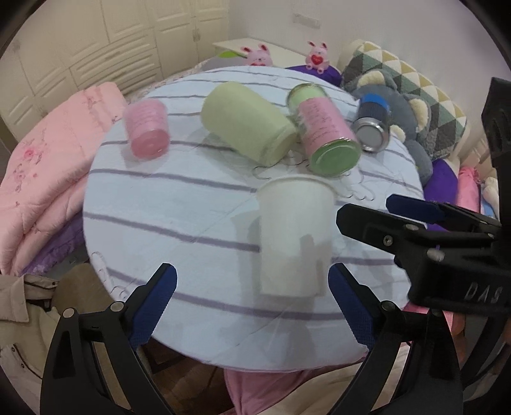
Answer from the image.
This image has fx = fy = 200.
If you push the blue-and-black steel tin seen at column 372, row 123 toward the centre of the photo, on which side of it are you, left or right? right
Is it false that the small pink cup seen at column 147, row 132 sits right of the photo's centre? yes
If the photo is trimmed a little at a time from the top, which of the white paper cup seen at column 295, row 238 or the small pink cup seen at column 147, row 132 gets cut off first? the small pink cup
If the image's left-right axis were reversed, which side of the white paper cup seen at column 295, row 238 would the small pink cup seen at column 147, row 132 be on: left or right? right
